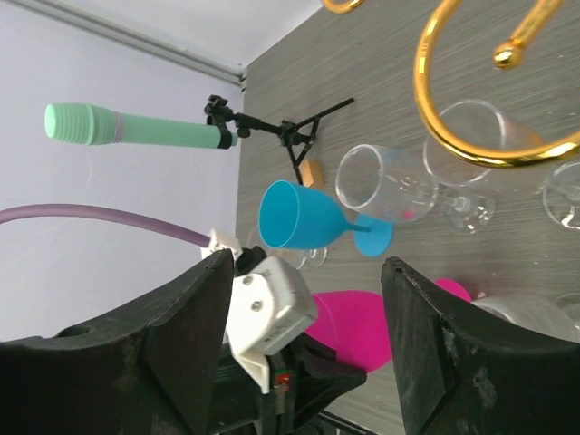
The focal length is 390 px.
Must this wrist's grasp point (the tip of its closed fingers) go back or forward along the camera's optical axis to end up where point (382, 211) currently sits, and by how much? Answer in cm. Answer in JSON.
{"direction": "forward", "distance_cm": 19.6}

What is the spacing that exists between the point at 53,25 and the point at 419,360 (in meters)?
0.96

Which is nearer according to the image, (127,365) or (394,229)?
(127,365)

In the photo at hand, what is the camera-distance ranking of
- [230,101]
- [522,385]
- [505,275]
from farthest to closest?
[230,101]
[505,275]
[522,385]

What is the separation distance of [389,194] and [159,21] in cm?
73.4

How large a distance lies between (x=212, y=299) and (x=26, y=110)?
82.6cm

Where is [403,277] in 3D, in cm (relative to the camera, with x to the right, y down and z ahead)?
(3.3, 1.8, 11.3)

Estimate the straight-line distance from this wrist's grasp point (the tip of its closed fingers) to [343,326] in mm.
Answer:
193

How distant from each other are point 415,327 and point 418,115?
1.553 feet

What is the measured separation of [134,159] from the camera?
86.9 cm

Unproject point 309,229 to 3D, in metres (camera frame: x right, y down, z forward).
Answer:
(0.023, 0.014, 0.447)

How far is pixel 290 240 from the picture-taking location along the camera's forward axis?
0.44 metres

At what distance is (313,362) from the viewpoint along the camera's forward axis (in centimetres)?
28.1

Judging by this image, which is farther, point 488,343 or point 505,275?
point 505,275

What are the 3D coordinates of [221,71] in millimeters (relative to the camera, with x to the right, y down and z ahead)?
(-170, -367, 993)

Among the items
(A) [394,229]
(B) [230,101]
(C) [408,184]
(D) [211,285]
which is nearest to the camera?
(D) [211,285]

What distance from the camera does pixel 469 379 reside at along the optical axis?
0.06 metres

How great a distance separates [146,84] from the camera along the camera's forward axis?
0.90 metres

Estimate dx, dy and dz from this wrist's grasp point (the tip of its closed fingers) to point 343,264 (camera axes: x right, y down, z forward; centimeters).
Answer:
(7.8, 5.5, 45.2)

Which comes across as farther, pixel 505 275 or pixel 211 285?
pixel 505 275

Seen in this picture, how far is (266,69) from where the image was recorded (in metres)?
0.88

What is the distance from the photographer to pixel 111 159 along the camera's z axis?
2.764 ft

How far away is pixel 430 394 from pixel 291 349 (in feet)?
0.58

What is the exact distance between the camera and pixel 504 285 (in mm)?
396

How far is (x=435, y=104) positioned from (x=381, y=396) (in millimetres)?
389

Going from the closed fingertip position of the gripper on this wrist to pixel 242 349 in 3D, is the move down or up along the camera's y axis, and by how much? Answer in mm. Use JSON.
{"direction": "down", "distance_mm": 54}

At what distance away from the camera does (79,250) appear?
2.591 ft
